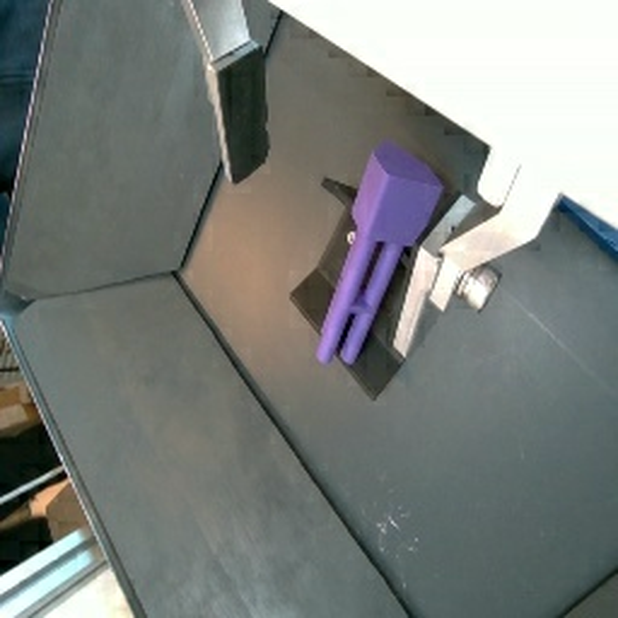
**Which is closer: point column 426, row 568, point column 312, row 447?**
point column 426, row 568

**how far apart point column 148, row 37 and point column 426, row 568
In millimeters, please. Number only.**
519

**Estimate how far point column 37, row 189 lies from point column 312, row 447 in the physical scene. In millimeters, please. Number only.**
416

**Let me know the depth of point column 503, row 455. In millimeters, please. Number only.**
338

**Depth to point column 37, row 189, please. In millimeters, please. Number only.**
466

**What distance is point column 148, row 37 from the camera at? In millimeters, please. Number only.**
413

